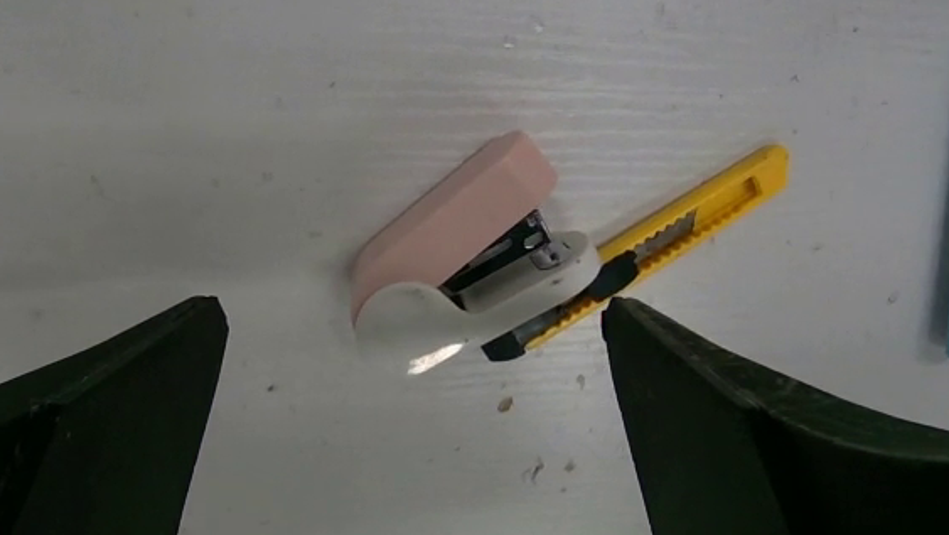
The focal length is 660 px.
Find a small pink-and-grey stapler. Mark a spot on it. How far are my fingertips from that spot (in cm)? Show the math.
Where the fingertips would meet: at (413, 311), depth ≈ 14.9 cm
Small pink-and-grey stapler: at (471, 264), depth ≈ 16.7 cm
Ahead = object depth - fingertip depth = 16.7 - 14.9 = 1.8 cm
Right of the fingertips ≈ 1.4 cm
Down from the fingertips ≈ -1.0 cm
Total distance = sqrt(ahead^2 + right^2 + down^2) = sqrt(1.8^2 + 1.4^2 + (-1.0)^2) = 2.5 cm
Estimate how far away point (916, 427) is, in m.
0.076
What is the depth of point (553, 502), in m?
0.215
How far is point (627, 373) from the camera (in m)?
0.138
